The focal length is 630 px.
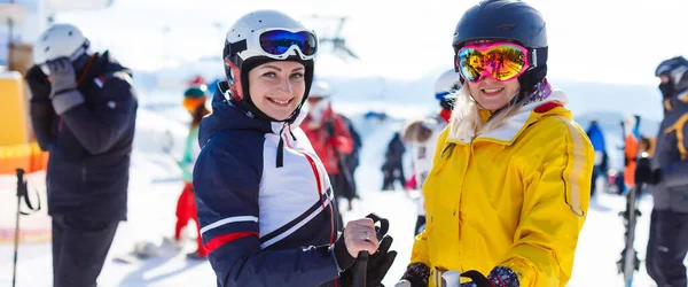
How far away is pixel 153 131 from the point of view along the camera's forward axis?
2036 centimetres

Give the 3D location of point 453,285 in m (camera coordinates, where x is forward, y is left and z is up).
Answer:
(1.75, -0.30, -0.39)

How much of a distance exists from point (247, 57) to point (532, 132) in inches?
37.5

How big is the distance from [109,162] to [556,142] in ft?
8.73

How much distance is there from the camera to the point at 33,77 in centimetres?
380

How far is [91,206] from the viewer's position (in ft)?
11.7

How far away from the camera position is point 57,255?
138 inches

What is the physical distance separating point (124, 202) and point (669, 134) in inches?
150

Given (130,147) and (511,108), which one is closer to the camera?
(511,108)

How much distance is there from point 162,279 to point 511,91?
478 centimetres

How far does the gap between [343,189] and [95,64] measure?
6.19m

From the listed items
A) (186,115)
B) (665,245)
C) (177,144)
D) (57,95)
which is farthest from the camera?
(186,115)

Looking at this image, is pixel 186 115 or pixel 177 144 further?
pixel 186 115

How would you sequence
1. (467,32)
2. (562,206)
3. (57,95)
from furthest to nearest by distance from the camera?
(57,95) → (467,32) → (562,206)

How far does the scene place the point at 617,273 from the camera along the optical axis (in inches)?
241

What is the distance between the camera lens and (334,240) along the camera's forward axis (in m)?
2.27

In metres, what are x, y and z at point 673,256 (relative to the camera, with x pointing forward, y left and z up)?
(4.66, -2.42, -0.83)

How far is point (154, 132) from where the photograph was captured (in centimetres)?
2030

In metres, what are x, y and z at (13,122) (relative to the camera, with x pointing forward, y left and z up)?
(12.19, 6.35, 0.41)

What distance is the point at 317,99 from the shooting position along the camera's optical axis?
8.32 metres

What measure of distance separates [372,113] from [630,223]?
32221mm

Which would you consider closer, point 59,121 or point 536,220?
point 536,220

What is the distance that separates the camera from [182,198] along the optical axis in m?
7.02
